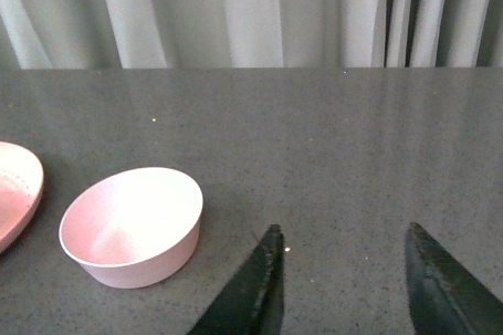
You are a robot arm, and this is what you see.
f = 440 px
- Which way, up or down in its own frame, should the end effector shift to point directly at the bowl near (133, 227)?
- down
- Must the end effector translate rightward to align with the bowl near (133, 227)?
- no
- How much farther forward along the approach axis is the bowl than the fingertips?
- 24.1cm
